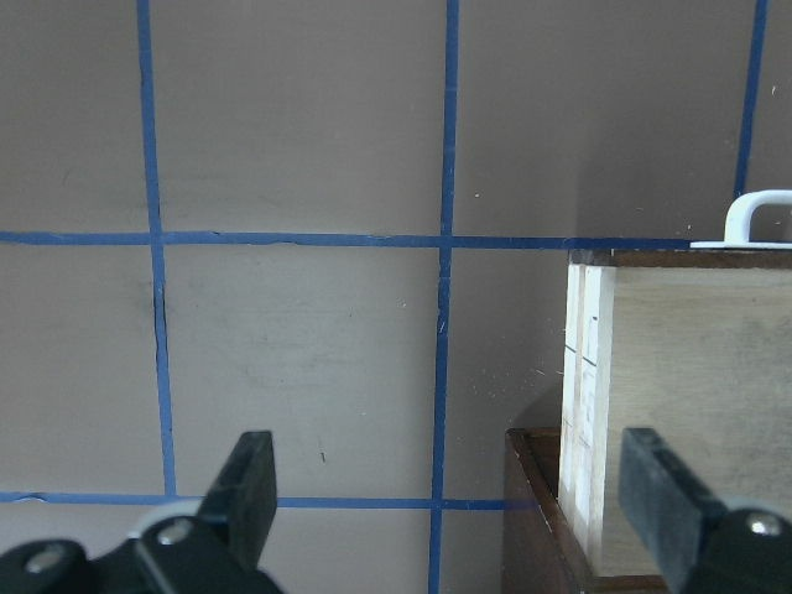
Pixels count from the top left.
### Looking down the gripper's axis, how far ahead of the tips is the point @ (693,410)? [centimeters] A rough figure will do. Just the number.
21

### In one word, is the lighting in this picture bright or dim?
Dim

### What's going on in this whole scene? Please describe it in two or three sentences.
Two dark gripper fingers reach in from the bottom corners over a plain grey surface divided into rectangles by blue lines. On the right is a wooden object with pale panels, dark brown edges and a white handle, partly cut off by the edge of the picture. The gripper doesn't appear to be holding anything.

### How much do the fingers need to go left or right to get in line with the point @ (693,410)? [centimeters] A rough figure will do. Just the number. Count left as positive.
-17

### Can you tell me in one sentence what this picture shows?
A dark two-fingered gripper is seen over a grey surface marked with a grid of blue lines, with a wooden box-like object with a white handle on the right.

